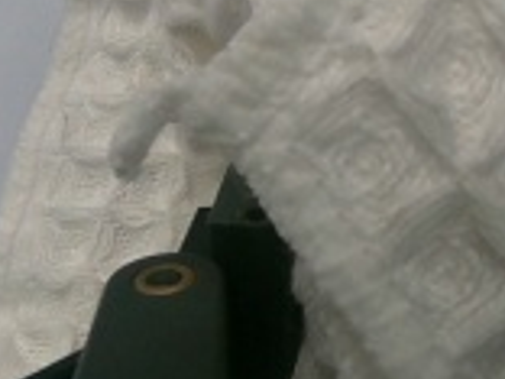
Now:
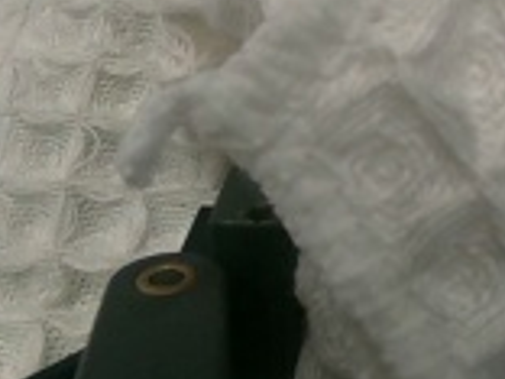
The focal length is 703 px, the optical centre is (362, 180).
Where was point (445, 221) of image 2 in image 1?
moved
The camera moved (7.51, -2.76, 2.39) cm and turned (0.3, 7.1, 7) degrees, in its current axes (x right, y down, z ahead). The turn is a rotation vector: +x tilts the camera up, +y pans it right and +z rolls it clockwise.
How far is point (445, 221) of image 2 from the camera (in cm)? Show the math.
Same point in image 1: it moved, so can't triangulate
Depth ~ 7.1 cm
